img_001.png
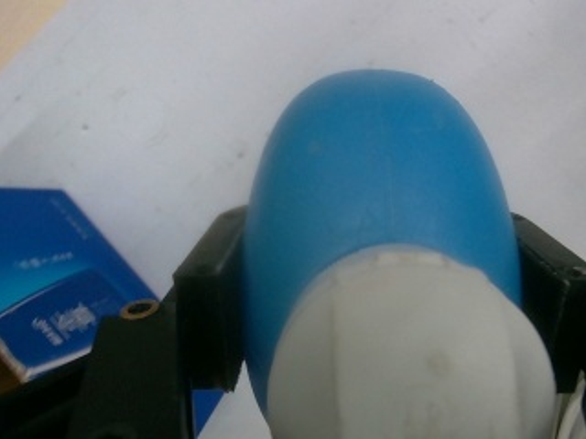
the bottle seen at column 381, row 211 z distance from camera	7.4 cm
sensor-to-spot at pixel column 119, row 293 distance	35.2 cm
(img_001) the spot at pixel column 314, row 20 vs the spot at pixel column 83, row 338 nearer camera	the spot at pixel column 83, row 338
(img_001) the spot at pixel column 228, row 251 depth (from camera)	8.7 cm
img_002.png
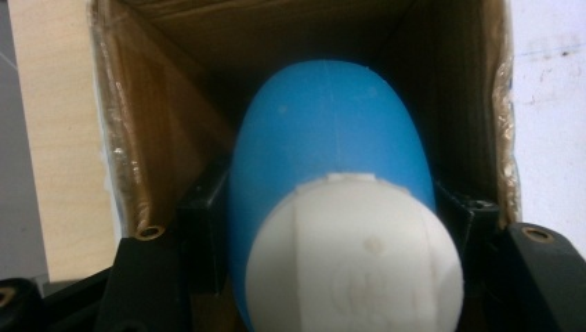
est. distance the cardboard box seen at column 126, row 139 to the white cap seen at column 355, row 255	6.6 cm
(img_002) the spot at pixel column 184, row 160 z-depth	9.2 cm
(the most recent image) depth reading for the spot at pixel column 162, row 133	9.7 cm
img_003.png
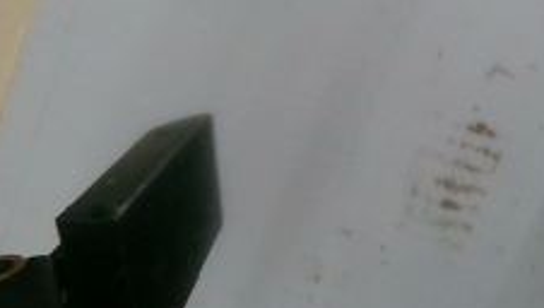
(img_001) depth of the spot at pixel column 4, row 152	40.2 cm
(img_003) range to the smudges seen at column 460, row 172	27.9 cm
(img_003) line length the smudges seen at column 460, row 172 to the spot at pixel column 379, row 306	9.0 cm
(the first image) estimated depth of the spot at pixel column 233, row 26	36.3 cm
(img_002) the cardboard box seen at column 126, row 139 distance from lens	8.1 cm
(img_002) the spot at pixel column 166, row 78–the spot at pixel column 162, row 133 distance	2.1 cm
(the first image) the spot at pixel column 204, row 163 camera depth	37.7 cm
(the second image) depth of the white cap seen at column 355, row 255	5.5 cm
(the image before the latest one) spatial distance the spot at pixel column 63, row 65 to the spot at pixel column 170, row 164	26.4 cm
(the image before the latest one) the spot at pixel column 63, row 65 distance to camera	26.8 cm
